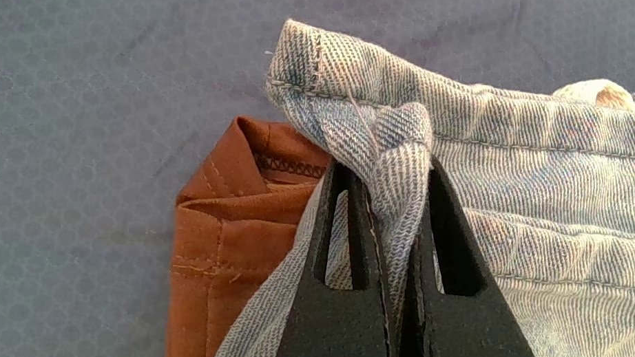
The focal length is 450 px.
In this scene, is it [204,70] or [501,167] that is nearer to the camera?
[501,167]

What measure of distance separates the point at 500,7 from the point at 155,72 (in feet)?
0.630

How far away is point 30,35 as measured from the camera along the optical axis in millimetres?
193

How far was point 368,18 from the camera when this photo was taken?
0.231 meters

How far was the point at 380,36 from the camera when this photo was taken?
230 millimetres

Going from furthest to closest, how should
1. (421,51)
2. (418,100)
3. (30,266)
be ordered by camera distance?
(421,51), (30,266), (418,100)

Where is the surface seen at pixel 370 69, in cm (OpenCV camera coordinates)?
(1.5, -3.1, 12.7)

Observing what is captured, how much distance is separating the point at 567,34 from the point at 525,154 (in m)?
0.162

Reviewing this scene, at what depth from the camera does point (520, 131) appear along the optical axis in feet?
0.460

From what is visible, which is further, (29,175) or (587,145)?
(29,175)

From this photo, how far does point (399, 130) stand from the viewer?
0.117 m

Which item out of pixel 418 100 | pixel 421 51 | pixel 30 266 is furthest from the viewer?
pixel 421 51

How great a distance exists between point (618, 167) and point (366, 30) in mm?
136

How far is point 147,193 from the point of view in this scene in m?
0.188

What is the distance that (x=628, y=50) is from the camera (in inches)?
10.37

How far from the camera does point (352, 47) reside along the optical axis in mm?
123

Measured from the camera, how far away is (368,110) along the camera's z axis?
128 millimetres

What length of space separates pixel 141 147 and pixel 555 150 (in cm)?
16.1

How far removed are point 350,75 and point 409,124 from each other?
0.023 metres

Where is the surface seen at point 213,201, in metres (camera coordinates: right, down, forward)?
(-0.041, 0.009, 0.179)

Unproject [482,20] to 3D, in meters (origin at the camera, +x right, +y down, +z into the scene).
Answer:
(0.094, -0.090, 0.246)

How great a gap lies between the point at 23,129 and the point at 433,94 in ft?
0.530
